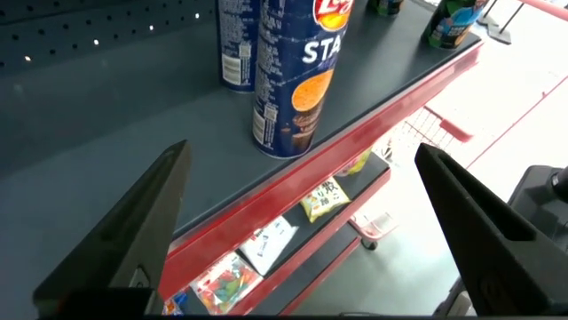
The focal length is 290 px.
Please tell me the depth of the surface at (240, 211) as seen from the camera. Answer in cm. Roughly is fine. 26 cm
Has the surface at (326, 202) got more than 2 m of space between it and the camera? no
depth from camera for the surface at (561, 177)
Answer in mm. 474 mm
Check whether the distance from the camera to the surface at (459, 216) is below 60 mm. no
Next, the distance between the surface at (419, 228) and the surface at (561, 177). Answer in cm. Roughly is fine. 98 cm
